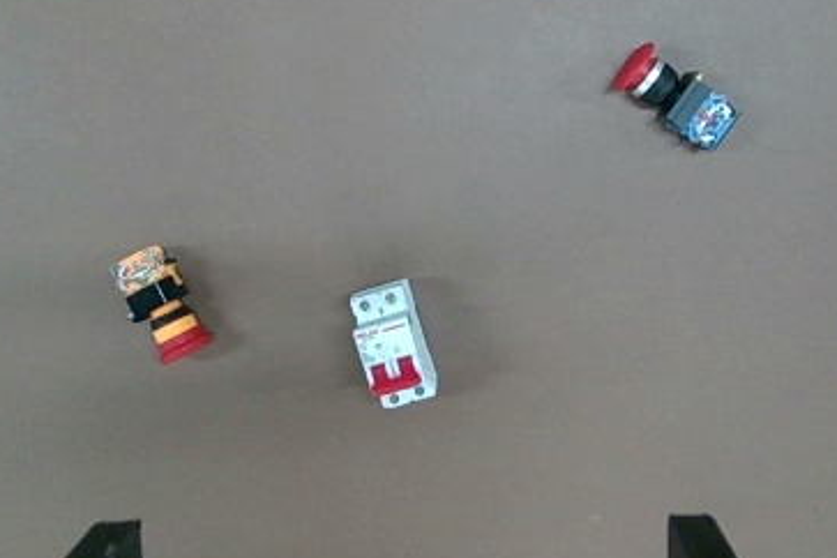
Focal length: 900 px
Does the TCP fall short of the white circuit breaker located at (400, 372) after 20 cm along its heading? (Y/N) Y
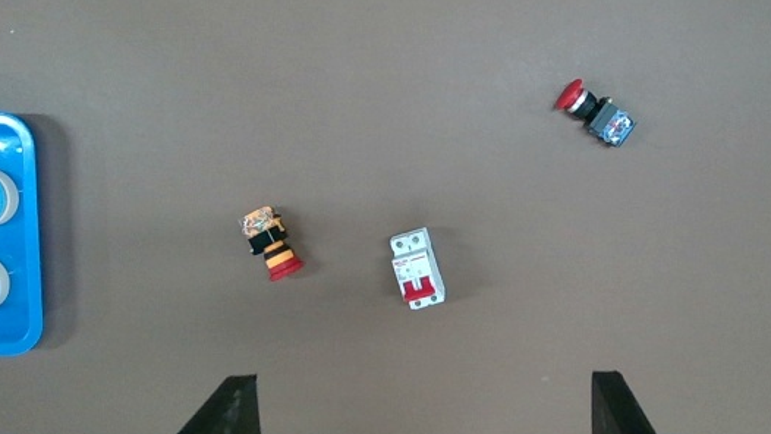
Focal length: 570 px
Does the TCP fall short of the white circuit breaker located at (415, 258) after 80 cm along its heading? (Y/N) N
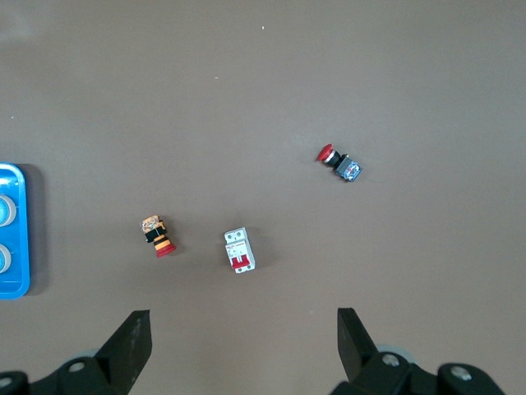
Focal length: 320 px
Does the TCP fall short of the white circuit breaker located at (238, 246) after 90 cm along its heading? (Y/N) N
